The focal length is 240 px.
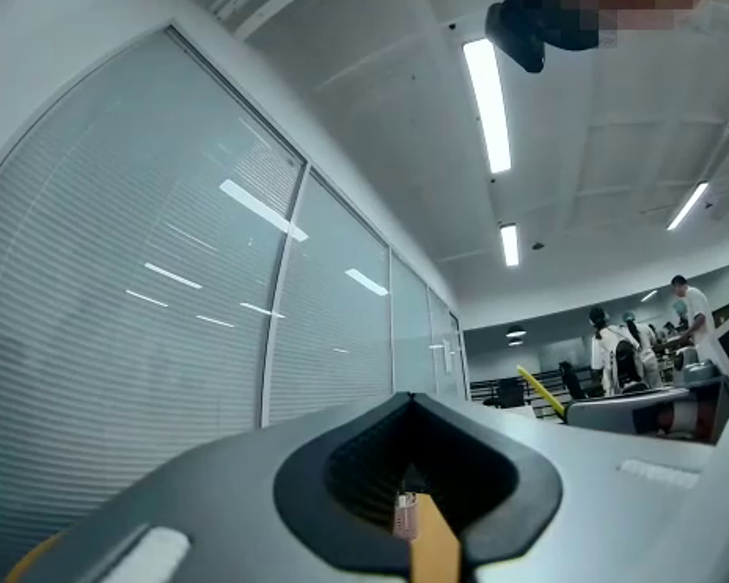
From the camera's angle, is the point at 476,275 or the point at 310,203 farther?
the point at 476,275

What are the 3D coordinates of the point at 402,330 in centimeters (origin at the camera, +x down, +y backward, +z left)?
(34.8, -204.6, -33.3)

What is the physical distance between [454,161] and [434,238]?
1425 millimetres

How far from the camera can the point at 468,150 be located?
2336 mm

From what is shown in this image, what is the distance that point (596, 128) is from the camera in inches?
65.19

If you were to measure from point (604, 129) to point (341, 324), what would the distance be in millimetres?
3719

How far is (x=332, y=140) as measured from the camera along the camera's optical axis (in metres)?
1.660

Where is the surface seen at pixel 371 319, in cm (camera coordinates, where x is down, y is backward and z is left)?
(19.8, -165.3, -4.7)

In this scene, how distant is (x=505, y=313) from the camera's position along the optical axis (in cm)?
384.2

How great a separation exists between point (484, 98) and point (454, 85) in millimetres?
815

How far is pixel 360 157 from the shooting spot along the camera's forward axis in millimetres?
2023

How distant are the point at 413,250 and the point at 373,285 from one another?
4.082 ft

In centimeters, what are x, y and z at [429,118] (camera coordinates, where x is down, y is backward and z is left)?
(-181.8, -206.7, -62.2)

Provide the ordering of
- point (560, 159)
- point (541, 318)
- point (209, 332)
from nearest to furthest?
point (209, 332)
point (560, 159)
point (541, 318)

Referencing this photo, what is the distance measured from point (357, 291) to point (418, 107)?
1983mm

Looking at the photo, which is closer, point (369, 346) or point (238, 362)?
point (238, 362)

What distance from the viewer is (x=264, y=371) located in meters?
0.899

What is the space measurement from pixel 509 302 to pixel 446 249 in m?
1.557

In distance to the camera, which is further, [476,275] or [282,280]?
[476,275]

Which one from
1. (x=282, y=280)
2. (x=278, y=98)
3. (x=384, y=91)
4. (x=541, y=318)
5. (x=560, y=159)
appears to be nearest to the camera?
(x=282, y=280)

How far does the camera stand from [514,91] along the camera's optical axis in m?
1.639

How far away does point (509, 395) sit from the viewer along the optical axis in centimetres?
307.4

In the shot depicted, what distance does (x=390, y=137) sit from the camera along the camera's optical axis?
230.0 cm
